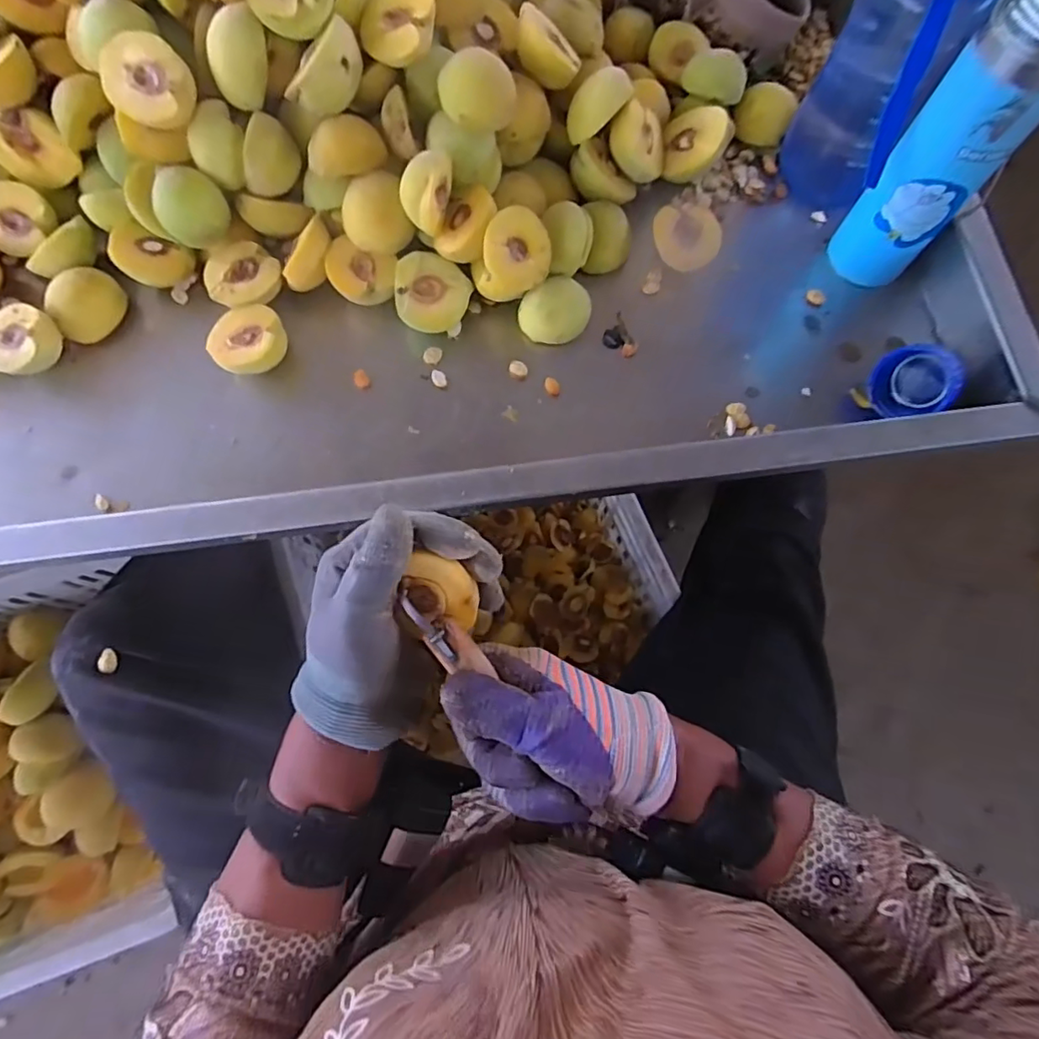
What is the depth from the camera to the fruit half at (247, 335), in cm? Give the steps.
Edges: (205, 342), (288, 343)
Actual size parallel to the image plane: about 6.9 cm
Size in pixels = sqrt((288 - 205)^2 + (343 - 342)^2) = 83 px
Focal length: about 580 px
Depth = focal length * actual size / size in pixels = 580 * 6.9 / 83 = 48.2 cm
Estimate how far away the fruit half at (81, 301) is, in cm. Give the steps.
Edges: (43, 306), (129, 306)
Actual size parallel to the image plane: about 7.3 cm
Size in pixels = 129 - 43 = 86 px
Depth = focal length * actual size / size in pixels = 580 * 7.3 / 86 = 49.2 cm
